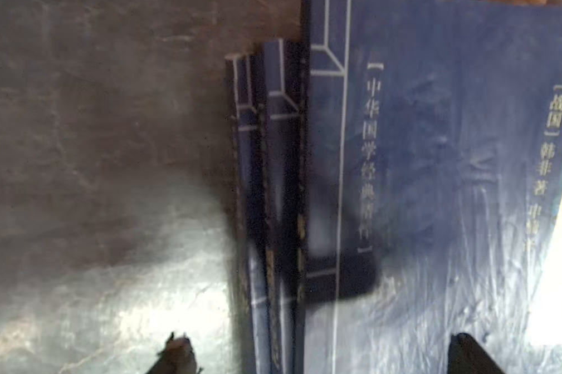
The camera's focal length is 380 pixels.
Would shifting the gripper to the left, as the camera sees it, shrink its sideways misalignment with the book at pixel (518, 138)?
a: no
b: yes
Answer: a
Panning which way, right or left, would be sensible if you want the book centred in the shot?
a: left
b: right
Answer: b
